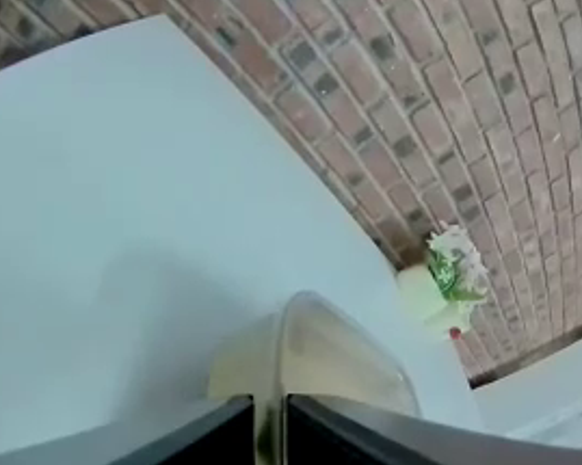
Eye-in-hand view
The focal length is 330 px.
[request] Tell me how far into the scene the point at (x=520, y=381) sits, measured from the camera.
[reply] 116.0 centimetres
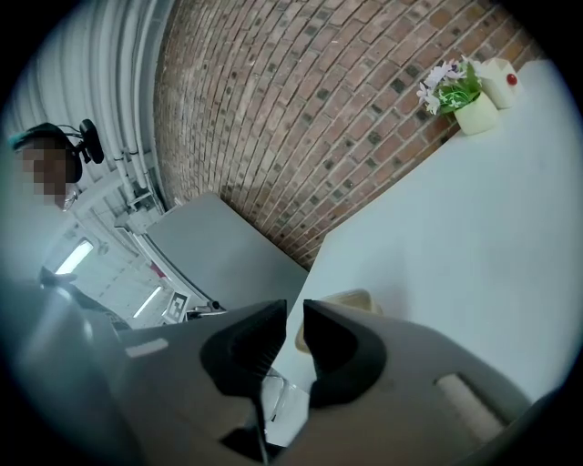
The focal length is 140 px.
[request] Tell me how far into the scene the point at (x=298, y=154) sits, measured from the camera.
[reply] 51.0 centimetres
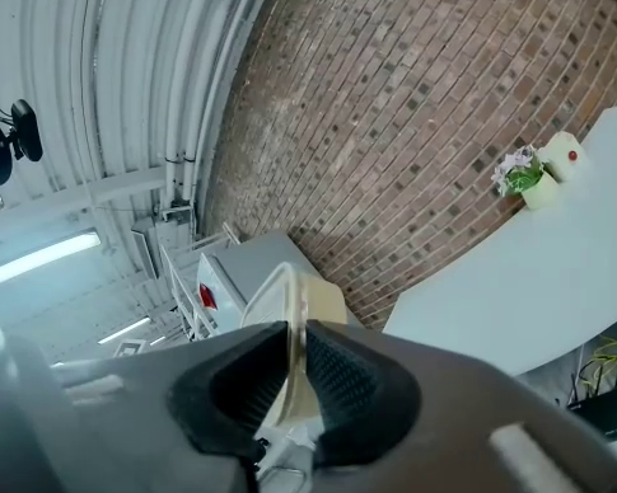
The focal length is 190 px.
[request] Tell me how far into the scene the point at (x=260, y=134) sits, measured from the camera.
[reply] 109.3 centimetres
